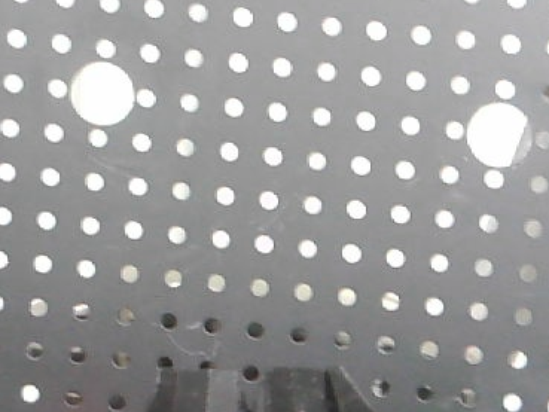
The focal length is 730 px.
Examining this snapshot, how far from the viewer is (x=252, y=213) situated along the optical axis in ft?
0.88

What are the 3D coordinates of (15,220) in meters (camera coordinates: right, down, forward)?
(-0.094, 0.006, 0.266)

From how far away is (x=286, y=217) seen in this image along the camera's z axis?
26.9 cm

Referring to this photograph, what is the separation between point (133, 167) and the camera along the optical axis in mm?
267

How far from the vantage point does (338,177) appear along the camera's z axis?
10.61 inches

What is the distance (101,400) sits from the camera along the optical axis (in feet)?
0.88

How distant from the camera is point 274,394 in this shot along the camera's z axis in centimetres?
10.5

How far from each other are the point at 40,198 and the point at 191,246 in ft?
0.19

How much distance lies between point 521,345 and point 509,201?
0.05m

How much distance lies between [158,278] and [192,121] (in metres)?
0.06

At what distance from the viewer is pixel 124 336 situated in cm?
26.8

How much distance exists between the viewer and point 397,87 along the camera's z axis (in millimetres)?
270

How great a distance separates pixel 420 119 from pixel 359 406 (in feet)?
0.61

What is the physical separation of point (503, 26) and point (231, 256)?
12.9 centimetres

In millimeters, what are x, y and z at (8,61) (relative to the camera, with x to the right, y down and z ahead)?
(-96, -52, 265)

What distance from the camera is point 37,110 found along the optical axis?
0.873ft

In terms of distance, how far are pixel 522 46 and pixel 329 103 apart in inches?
2.86

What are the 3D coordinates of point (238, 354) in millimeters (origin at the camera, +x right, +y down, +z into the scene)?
(-13, 55, 268)
